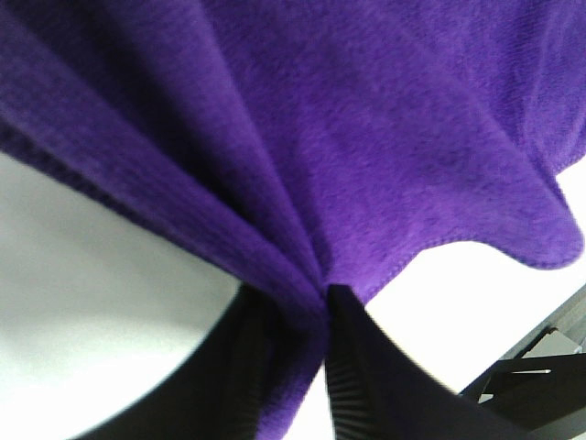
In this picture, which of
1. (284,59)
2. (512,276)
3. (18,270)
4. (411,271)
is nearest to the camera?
(18,270)

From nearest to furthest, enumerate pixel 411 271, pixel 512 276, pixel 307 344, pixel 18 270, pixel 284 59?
1. pixel 18 270
2. pixel 284 59
3. pixel 307 344
4. pixel 411 271
5. pixel 512 276

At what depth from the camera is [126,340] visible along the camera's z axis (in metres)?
0.103

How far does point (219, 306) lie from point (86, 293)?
1.30 inches

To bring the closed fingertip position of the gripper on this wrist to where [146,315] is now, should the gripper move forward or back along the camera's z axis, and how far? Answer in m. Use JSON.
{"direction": "back", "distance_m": 0.020}

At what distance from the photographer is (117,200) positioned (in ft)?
0.297

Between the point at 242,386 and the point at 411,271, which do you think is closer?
the point at 242,386

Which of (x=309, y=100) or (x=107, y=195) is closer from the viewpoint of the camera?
(x=107, y=195)

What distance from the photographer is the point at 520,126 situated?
15.0 centimetres

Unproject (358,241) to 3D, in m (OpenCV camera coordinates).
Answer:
(0.020, 0.012, 0.133)

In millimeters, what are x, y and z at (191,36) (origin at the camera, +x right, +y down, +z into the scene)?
(-19, -31, 86)

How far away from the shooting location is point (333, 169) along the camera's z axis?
12.0cm

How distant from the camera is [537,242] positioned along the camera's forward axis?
0.186 meters

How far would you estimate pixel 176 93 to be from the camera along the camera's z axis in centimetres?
9.0

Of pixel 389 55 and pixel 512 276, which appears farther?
pixel 512 276

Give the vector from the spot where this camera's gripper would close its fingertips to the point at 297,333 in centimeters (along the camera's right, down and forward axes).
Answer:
(0.2, 0.6, 0.7)

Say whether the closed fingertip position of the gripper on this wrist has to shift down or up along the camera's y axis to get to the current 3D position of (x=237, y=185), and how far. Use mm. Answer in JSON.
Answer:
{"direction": "up", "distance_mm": 35}

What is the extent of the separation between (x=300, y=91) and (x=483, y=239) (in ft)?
0.332

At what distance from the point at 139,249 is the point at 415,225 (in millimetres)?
87

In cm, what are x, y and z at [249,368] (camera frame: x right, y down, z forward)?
(-0.9, 3.6, 9.7)

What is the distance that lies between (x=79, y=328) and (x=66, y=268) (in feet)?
0.055

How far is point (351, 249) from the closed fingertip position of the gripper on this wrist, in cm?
2.8

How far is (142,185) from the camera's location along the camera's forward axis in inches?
3.59

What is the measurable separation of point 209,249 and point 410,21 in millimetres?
73

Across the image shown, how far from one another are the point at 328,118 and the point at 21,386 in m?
0.090

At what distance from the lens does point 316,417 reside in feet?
0.541

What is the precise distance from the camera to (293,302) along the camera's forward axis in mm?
120
